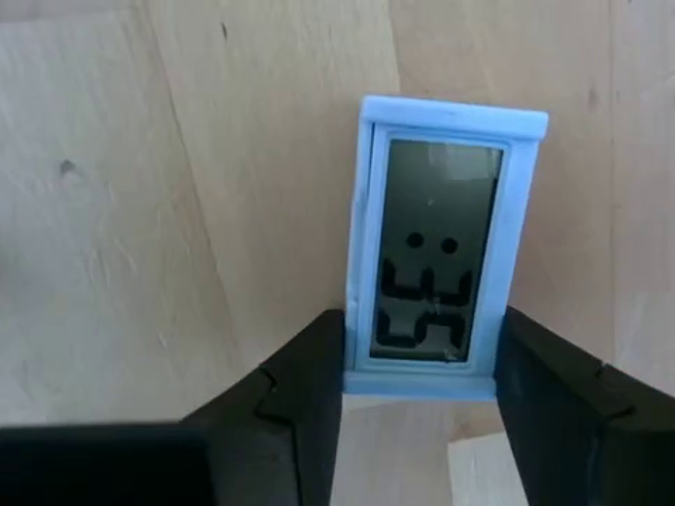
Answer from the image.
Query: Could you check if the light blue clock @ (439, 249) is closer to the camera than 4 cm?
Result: No.
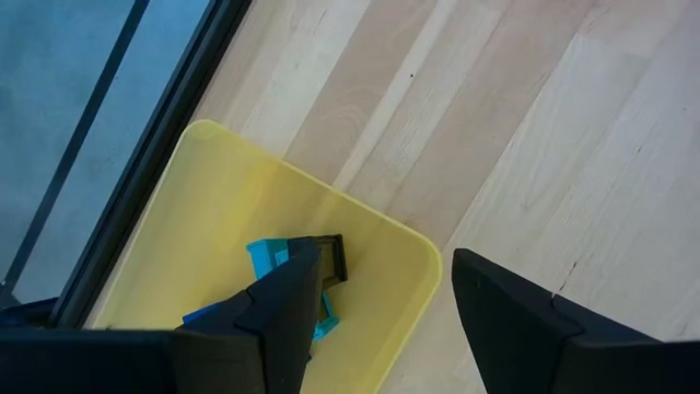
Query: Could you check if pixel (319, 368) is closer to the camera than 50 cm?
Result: Yes.
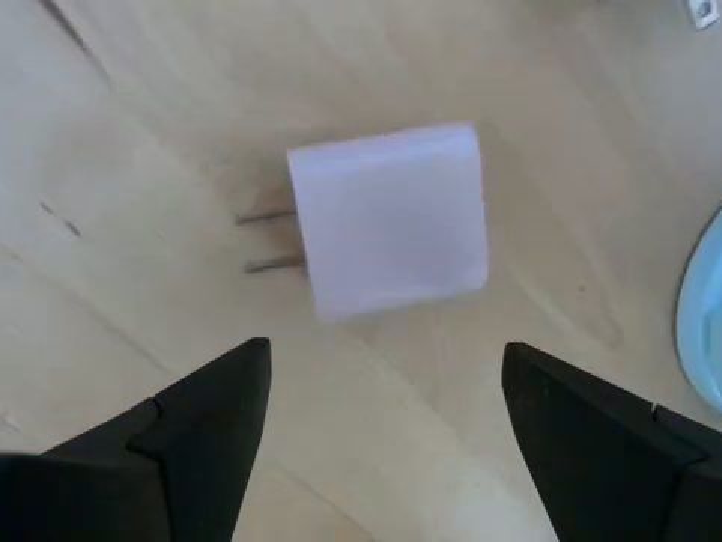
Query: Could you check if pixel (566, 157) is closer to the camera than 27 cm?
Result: Yes.
